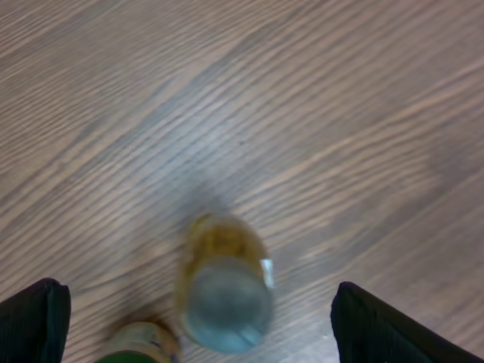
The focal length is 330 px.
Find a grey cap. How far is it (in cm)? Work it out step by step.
Pixel: (228, 313)
Edge pixels: (189, 289), (269, 323)
Size in the image = √((269 - 189)² + (323 - 289)²) = 87 px
Physical size ≈ 2.9 cm
Distance = focal length · physical size / size in the image = 330 · 2.9 / 87 = 11.0 cm
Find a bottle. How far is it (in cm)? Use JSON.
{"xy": [224, 293], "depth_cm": 10.8}
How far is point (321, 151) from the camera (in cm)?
27.6
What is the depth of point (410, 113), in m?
0.277
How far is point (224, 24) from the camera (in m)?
0.288
